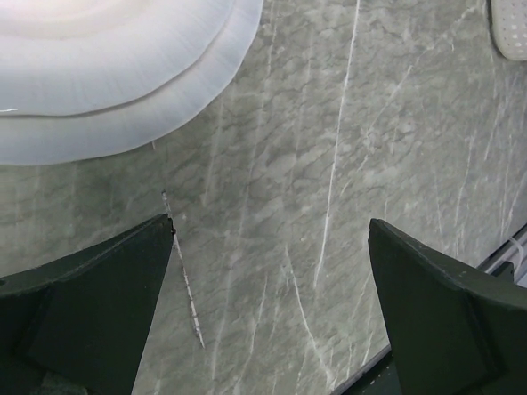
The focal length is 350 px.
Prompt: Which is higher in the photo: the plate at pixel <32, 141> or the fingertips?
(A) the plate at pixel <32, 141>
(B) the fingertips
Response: A

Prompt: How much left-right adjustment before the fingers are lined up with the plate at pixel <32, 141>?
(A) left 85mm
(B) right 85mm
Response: A

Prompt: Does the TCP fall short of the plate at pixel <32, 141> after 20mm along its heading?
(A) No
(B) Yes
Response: A

